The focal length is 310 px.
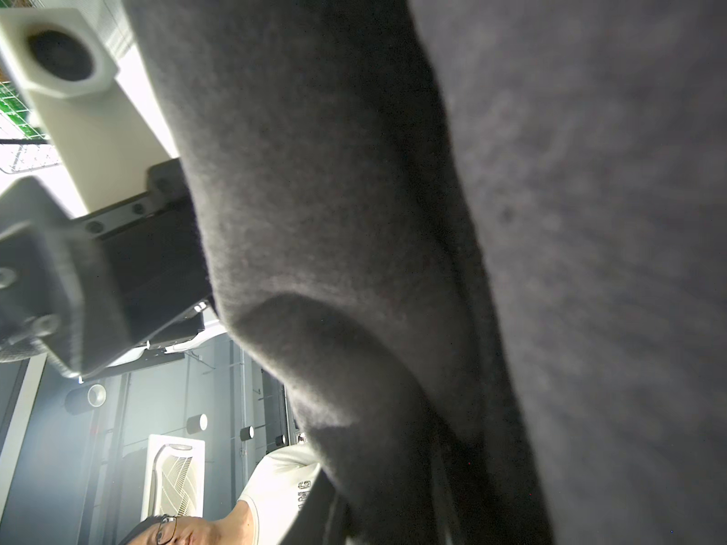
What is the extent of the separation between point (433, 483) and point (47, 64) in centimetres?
20.7

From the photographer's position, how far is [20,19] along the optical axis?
12.8 centimetres

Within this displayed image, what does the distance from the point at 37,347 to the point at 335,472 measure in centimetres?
11.0

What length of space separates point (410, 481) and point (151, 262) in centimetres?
12.0

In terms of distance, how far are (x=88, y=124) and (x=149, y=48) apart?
0.400ft

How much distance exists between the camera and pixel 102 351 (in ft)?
0.393

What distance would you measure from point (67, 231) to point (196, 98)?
0.097 meters

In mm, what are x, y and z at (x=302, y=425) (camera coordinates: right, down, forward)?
(-15, 36, 78)

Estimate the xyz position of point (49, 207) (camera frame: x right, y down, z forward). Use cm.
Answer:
(-11.5, -2.2, 11.8)

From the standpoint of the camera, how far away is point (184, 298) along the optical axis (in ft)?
0.475

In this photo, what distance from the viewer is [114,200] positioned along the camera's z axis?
0.139m

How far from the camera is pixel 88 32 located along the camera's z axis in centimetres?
14.3

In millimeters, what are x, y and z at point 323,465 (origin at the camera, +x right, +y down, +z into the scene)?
(-9, 43, 74)

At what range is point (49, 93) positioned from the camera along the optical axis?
0.136 metres

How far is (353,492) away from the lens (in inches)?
2.80

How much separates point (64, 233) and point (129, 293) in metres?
0.027

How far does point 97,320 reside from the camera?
0.113 metres

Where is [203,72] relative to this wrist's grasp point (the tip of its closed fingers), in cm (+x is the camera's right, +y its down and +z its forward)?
(-3.3, -8.2, -4.2)

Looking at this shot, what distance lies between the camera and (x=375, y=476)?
71mm

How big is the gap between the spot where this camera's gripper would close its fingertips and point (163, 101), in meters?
0.097
